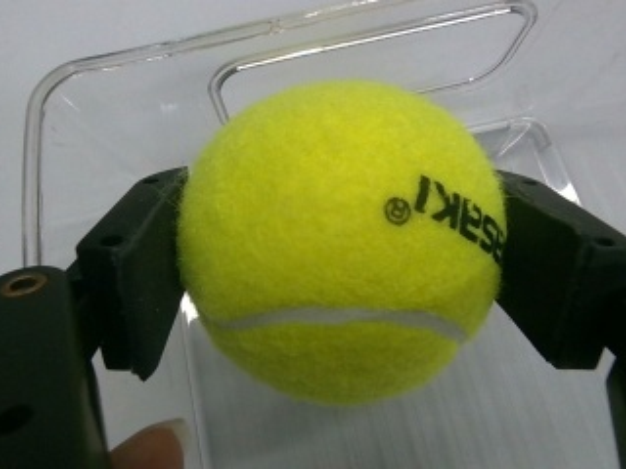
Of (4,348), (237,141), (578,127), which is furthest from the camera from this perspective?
(578,127)

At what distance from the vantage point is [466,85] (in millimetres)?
171

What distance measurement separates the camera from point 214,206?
8.4 cm

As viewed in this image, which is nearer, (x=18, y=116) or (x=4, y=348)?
(x=4, y=348)

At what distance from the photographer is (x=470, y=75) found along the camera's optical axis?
0.173m

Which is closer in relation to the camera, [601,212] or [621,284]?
[621,284]

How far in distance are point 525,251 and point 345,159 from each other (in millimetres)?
46

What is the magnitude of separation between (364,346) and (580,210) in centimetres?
5.2

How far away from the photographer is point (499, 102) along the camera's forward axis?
0.553 feet

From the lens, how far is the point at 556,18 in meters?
0.181

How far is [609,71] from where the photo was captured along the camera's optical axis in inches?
6.78

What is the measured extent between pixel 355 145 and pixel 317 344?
38mm

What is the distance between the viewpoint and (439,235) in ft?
0.256

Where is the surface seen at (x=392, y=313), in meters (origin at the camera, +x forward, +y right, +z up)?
(0.077, 0.014, -0.014)

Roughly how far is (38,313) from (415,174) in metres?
0.067

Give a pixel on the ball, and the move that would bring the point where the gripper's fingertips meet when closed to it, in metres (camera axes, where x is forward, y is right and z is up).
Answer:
(337, 239), offset (-0.033, 0.001, -0.005)

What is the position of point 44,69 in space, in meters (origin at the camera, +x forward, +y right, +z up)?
(0.190, -0.123, 0.075)

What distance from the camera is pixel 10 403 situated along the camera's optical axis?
5.1 centimetres
